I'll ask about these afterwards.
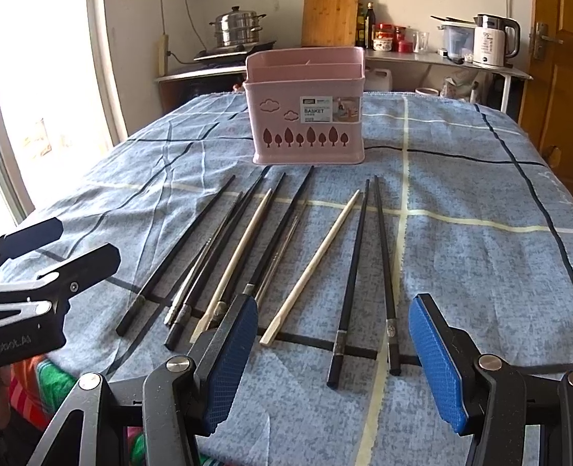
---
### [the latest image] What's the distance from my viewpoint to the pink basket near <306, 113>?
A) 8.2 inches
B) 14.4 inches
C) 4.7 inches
B

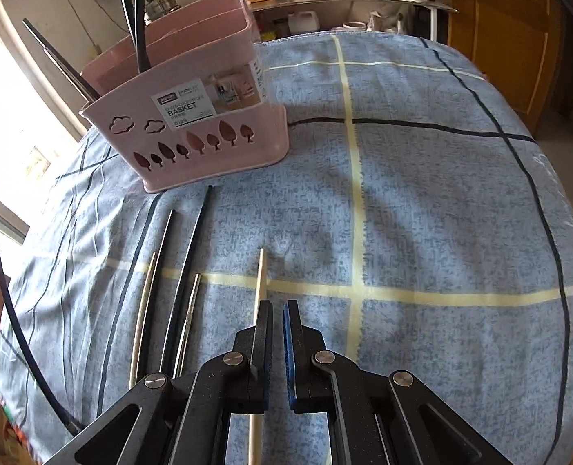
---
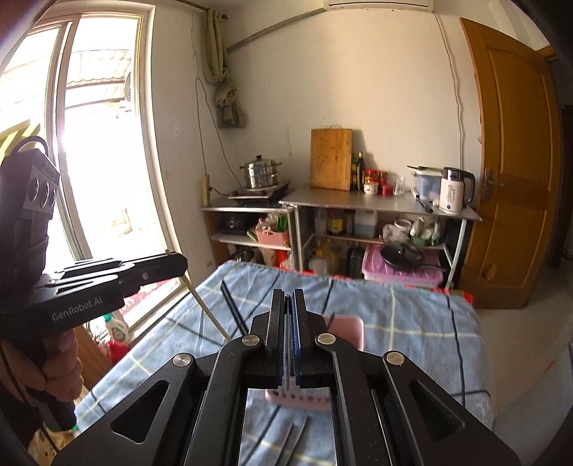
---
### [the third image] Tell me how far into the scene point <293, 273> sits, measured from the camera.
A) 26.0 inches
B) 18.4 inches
A

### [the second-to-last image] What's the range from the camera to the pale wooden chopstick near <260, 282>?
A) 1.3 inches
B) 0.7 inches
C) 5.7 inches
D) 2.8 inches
C

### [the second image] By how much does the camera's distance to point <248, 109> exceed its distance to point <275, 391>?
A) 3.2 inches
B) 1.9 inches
B

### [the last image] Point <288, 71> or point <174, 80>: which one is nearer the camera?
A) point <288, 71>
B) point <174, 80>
B

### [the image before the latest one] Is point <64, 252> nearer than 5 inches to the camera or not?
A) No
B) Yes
A

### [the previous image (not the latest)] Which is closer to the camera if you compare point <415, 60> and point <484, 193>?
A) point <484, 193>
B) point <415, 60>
A

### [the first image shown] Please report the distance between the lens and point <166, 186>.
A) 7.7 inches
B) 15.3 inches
B

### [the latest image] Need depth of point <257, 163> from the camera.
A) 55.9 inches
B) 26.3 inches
A

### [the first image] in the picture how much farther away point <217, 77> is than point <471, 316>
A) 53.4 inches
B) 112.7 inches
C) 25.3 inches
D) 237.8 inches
A

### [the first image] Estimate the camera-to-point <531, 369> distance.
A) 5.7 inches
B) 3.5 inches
A

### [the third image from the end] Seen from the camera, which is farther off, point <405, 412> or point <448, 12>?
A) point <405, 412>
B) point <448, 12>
B

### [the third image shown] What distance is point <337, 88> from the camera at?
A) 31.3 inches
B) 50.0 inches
B

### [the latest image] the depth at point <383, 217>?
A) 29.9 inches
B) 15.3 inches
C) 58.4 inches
C

